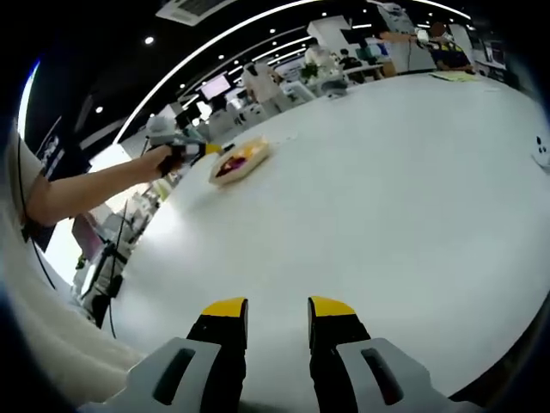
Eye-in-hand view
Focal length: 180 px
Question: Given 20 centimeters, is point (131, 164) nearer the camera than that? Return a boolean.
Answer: False

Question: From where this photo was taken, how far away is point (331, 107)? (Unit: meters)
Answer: Estimated at 0.596 meters.

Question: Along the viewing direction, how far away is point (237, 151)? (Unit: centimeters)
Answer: Roughly 58.2 centimeters from the viewpoint.

